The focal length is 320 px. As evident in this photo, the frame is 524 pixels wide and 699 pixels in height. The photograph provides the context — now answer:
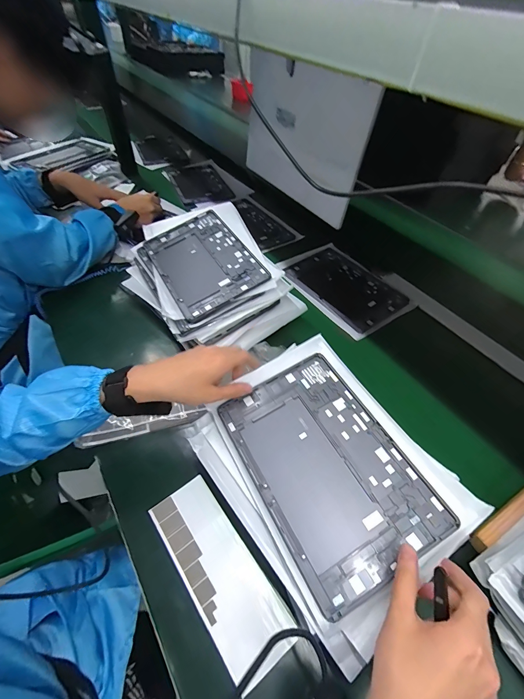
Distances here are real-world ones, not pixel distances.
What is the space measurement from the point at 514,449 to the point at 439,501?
1.449 feet

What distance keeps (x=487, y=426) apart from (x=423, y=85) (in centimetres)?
66.5

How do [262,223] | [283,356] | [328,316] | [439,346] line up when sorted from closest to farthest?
[283,356]
[328,316]
[439,346]
[262,223]

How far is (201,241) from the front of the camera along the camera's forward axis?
25.88 inches

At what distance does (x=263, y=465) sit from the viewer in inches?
15.28

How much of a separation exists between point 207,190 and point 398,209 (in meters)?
0.61

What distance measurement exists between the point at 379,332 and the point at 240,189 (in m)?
0.65

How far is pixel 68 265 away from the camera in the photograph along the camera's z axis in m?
0.67

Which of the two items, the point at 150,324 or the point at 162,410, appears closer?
the point at 162,410

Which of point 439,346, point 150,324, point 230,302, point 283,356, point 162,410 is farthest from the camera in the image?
point 150,324

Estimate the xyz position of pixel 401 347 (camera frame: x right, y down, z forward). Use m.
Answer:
(0.325, -0.005, 0.753)

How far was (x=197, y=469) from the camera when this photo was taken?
468mm

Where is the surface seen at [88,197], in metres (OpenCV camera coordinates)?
(-0.462, -0.406, 0.862)

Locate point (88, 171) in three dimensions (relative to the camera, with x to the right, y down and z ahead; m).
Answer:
(-0.531, -0.545, 0.988)

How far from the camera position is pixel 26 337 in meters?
0.69

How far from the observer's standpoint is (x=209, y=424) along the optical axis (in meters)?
0.43

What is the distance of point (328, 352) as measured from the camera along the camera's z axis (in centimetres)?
46.8

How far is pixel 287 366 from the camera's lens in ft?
1.51

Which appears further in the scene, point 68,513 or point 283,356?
point 68,513

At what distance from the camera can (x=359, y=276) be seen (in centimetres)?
77.4

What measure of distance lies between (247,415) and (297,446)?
7.6cm

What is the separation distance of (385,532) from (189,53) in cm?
254.6

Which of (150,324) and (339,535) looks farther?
(150,324)
